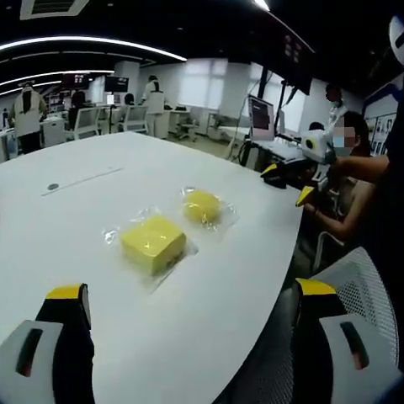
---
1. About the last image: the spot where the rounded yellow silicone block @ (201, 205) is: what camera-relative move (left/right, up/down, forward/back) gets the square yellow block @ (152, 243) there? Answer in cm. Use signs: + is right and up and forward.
[8.0, 5.5, 11.7]
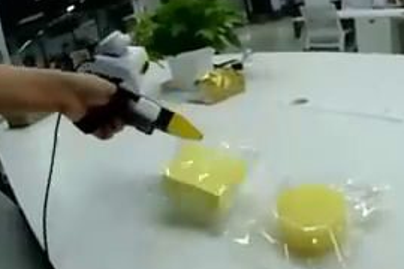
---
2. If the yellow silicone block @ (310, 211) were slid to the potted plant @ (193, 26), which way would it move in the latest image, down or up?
up
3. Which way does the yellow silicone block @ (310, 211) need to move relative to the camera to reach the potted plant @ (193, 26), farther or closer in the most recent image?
farther
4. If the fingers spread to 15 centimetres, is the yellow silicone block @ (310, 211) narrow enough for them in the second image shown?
yes
